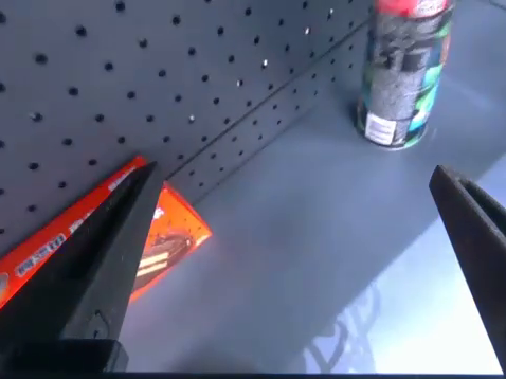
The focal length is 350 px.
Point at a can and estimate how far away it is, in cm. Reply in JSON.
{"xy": [409, 33], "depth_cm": 20.9}
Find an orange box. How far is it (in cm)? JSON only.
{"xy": [178, 231], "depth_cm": 28.0}
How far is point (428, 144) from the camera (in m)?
0.324
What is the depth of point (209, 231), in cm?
31.7
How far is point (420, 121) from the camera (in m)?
0.293
